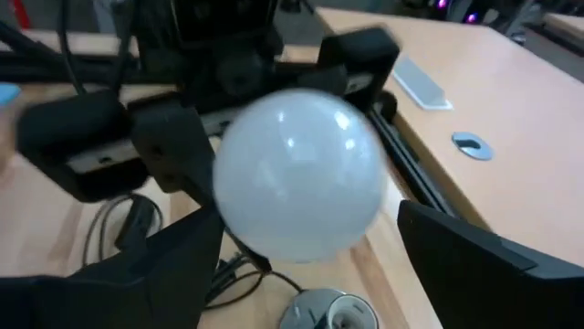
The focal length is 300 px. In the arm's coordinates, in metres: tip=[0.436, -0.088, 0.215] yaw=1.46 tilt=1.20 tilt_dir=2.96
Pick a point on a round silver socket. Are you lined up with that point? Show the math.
Round silver socket: pixel (329, 313)
Where the gripper would land if lowered vertically: (319, 213)
Offset right in the picture ≈ 0.043 m
Offset up in the picture ≈ 0.019 m (as if seen from straight overhead; perspective puts the point's pixel below the landing spot)
Picture right, in the arm's axes = (cos(yaw), sin(yaw)) = (cos(1.46), sin(1.46)) = (0.111, 0.994)
Picture up, in the arm's axes = (-sin(yaw), cos(yaw)) = (-0.994, 0.111)
Move = offset right · picture right + offset up · picture up = 0.043 · (0.111, 0.994) + 0.019 · (-0.994, 0.111) = (-0.014, 0.045) m
Target = tip + move = (0.436, -0.088) + (-0.014, 0.045) = (0.422, -0.043) m
Length of the move = √((-0.014)² + 0.045²) = 0.047 m
Lined up (within 0.02 m)? 0.047 ≥ 0.02, so no
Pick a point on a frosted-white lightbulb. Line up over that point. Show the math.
Frosted-white lightbulb: pixel (298, 174)
Where the gripper would land if lowered vertically: (319, 213)
Offset right in the picture ≈ -0.011 m
Offset up in the picture ≈ -0.001 m
Picture right, in the arm's axes = (cos(yaw), sin(yaw)) = (cos(1.46), sin(1.46)) = (0.111, 0.994)
Picture up, in the arm's axes = (-sin(yaw), cos(yaw)) = (-0.994, 0.111)
Move = offset right · picture right + offset up · picture up = -0.011 · (0.111, 0.994) + (-0.001) · (-0.994, 0.111) = (0.000, -0.011) m
Target = tip + move = (0.436, -0.088) + (0.000, -0.011) = (0.436, -0.099) m
Length of the move = √(0.000² + (-0.011)²) = 0.011 m
Lined up before the move (within 0.02 m)? 0.011 < 0.02, so yes
